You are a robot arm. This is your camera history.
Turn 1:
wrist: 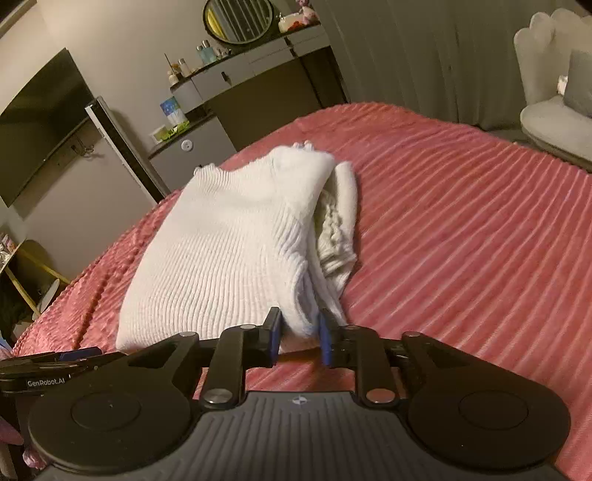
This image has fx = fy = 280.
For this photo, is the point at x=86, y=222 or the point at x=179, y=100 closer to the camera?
That's the point at x=179, y=100.
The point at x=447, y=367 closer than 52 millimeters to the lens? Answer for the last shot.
No.
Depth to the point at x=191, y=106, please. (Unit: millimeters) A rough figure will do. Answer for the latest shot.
It's 1146 millimeters away.
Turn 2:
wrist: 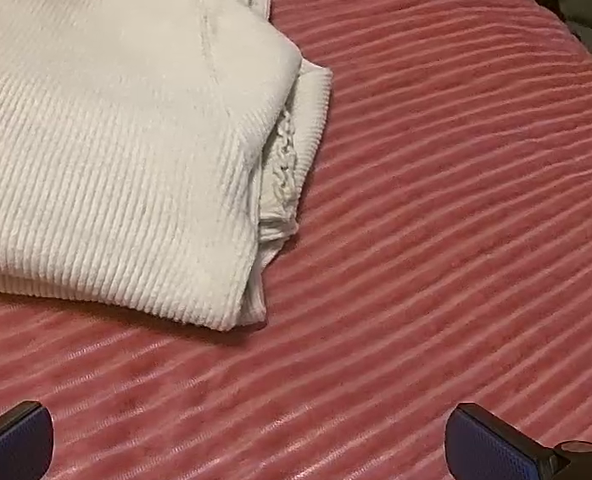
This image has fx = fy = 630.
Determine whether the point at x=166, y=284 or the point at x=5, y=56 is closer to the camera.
The point at x=166, y=284, by the look of it.
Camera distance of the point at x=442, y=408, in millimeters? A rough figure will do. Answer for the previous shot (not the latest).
Looks like 48 millimeters.
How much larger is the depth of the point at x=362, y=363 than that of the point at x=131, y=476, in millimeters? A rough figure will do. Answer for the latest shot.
It's 47 millimeters farther away.
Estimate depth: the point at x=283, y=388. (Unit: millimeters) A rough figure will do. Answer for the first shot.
Depth: 153 millimeters.
